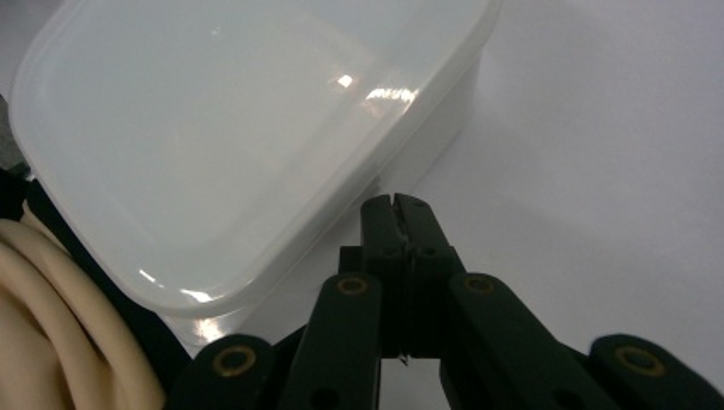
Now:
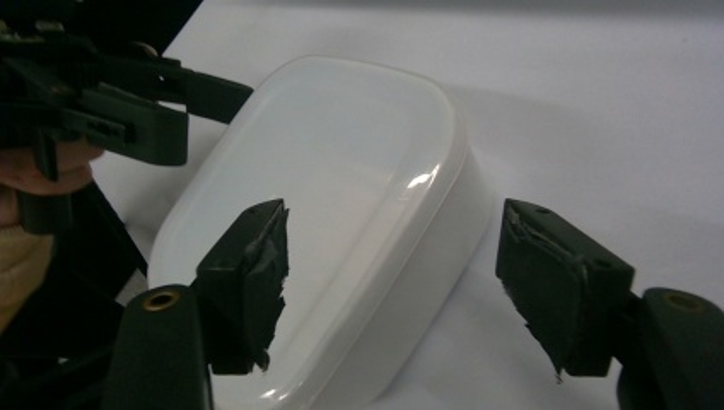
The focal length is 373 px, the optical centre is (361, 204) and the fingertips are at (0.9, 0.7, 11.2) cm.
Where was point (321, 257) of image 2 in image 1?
[272, 137]
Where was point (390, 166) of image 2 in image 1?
[378, 43]
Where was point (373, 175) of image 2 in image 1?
[352, 49]
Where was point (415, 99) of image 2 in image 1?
out of view
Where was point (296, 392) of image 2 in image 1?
[240, 290]
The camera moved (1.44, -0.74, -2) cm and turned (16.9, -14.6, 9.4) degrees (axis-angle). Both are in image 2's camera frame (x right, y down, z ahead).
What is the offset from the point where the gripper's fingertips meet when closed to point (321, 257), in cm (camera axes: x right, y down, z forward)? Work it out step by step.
Same point in image 1: (272, 137)
Lens distortion: small
With the camera's turn undone = (272, 137) rotated by (-16.9, 14.6, -9.4) degrees = (369, 256)
Disparity in x = 369 - 321 = 48 px
Pixels from centre = 369 - 361 = 8 px
Depth = (focal length × move right - pixels from centre × move ahead) / disparity = (373 × 1.44 - 8 × (-2)) / 48 = (537.12 - (-16)) / 48 = 553.12 / 48 = 11.5 cm
Right of the camera = (x - centre x) × depth / focal length = (321 - 361) × 11.5 / 373 = -1.2 cm
Down from the camera = (y - centre y) × depth / focal length = (257 - 204) × 11.5 / 373 = 1.6 cm
From the fingertips = (right, down, depth) - fingertips = (-1.2, 1.6, 11.5) - (0.9, 0.7, 11.2) = (-2.1, 0.9, 0.3) cm
Between the fingers? maybe
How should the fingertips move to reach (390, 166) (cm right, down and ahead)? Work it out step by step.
Same point in image 1: (378, 43)
Lens distortion: small
With the camera's turn undone = (378, 43) rotated by (-16.9, 14.6, -9.4) degrees = (454, 150)
Disparity in x = 454 - 390 = 64 px
Pixels from centre = 454 - 361 = 93 px
Depth = (focal length × move right - pixels from centre × move ahead) / disparity = (373 × 1.44 - 93 × (-2)) / 64 = (537.12 - (-186)) / 64 = 723.12 / 64 = 11.3 cm
Right of the camera = (x - centre x) × depth / focal length = (390 - 361) × 11.3 / 373 = 0.9 cm
Down from the camera = (y - centre y) × depth / focal length = (166 - 204) × 11.3 / 373 = -1.2 cm
From the fingertips = (right, down, depth) - fingertips = (0.9, -1.2, 11.3) - (0.9, 0.7, 11.2) = (0.0, -1.9, 0.1) cm
Between the fingers? maybe
